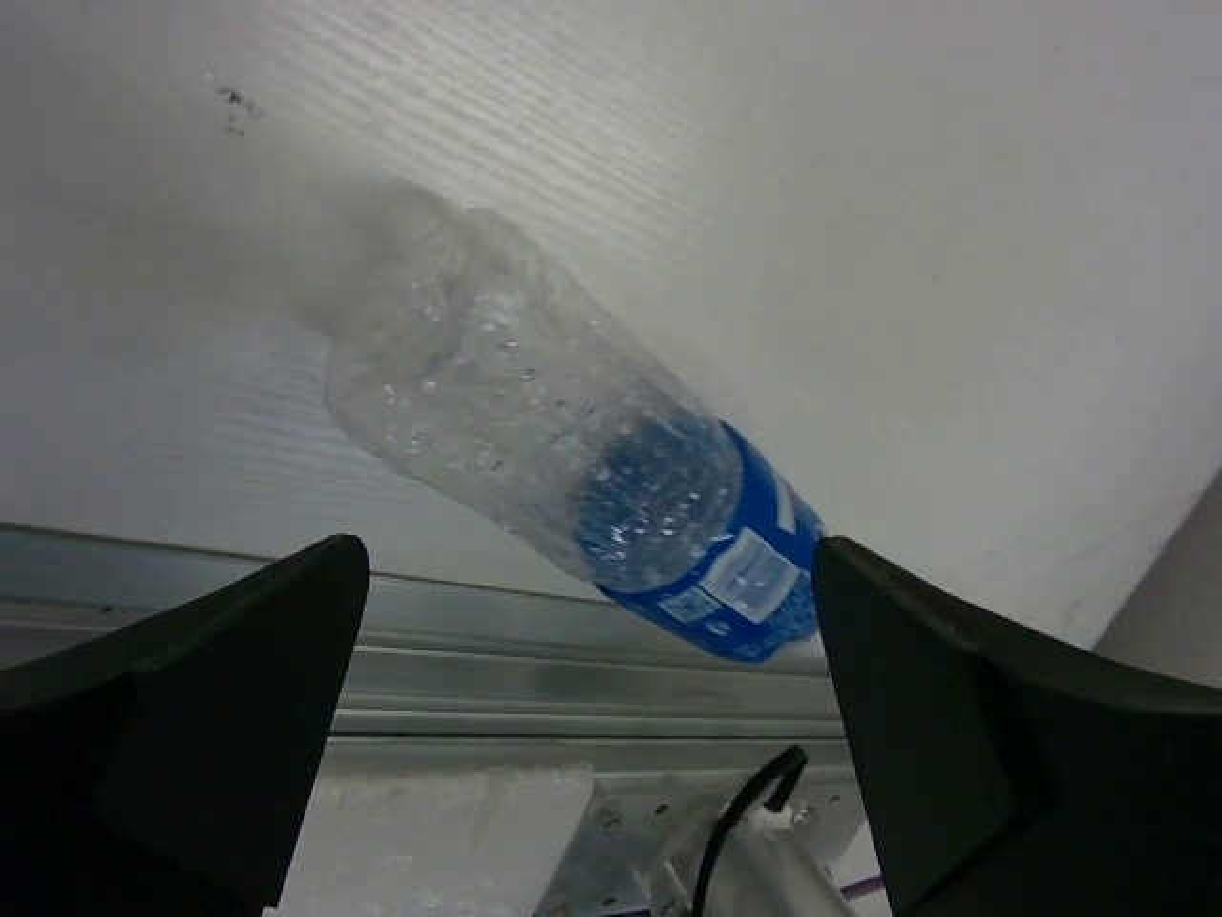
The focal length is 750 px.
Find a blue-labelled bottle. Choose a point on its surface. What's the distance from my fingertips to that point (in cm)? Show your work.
Where the fingertips would meet: at (586, 551), depth ~ 14.9 cm
Blue-labelled bottle: at (482, 373), depth ~ 21.6 cm
Ahead = object depth - fingertip depth = 21.6 - 14.9 = 6.7 cm
Right of the fingertips ~ -3.3 cm
Down from the fingertips ~ -4.4 cm
Straight-line distance = sqrt(ahead**2 + right**2 + down**2) = sqrt(6.7**2 + (-3.3)**2 + (-4.4)**2) = 8.7 cm
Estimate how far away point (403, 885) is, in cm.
29.9
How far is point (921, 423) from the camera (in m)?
0.31
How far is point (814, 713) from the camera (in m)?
0.38
